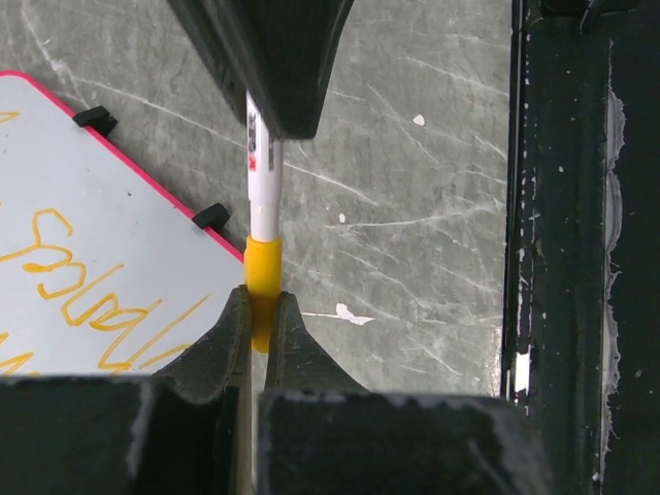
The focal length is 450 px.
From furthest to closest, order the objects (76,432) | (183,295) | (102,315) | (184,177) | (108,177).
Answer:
(184,177) → (108,177) → (183,295) → (102,315) → (76,432)

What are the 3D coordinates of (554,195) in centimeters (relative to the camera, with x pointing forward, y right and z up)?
(37.4, 17.9, 4.2)

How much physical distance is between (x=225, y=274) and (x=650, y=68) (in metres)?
0.37

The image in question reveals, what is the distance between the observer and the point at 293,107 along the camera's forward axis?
0.11 metres

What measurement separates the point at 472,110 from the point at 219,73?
12.60 inches

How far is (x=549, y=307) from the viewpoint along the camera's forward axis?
14.43 inches

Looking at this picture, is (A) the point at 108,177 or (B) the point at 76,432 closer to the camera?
(B) the point at 76,432

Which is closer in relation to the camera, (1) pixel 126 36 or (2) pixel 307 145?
(2) pixel 307 145

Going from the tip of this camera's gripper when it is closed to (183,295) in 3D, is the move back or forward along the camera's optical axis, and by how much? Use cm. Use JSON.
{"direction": "forward", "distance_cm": 18.8}

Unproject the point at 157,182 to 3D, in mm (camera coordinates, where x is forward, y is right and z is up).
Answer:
(407, -163, 62)

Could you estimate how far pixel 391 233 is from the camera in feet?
1.26

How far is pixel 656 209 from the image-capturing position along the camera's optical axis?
0.36 metres

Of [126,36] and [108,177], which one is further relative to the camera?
[126,36]

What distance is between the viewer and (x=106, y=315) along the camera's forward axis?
0.31 meters

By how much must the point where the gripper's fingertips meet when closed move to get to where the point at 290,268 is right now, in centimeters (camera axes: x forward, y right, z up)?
(24.1, -1.5, 0.0)

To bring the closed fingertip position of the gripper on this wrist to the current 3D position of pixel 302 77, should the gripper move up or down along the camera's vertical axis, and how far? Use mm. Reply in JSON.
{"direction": "up", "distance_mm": 61}

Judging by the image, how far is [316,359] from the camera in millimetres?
89

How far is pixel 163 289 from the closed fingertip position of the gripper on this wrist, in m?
0.22

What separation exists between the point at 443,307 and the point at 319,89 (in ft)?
0.95

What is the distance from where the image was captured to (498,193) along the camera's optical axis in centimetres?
37.9

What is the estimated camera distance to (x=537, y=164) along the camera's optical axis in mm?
377

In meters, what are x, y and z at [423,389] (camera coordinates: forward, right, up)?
(0.370, 0.075, -0.116)

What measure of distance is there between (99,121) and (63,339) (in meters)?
0.21

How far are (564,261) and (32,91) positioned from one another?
49.0 cm

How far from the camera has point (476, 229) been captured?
37.8 cm

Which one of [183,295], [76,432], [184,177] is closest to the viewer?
[76,432]

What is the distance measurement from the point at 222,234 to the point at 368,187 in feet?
0.45
